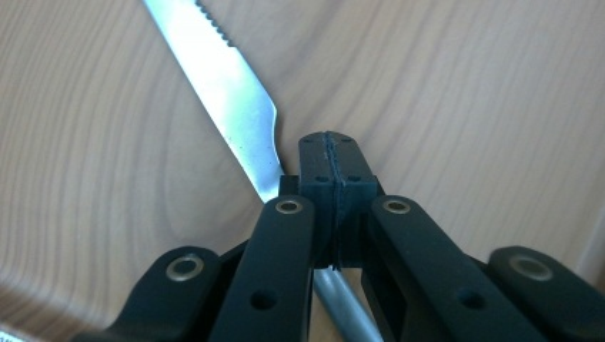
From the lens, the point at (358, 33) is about 11.0 cm away.
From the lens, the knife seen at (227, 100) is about 11.1 cm away.
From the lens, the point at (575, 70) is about 10.7 cm away.
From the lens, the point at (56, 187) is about 11.4 cm away.
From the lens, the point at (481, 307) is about 4.9 cm away.
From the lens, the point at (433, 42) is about 10.9 cm away.
